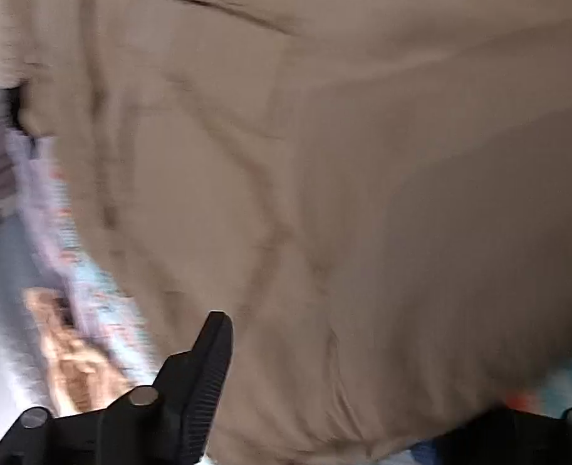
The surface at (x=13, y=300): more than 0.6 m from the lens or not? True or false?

True.

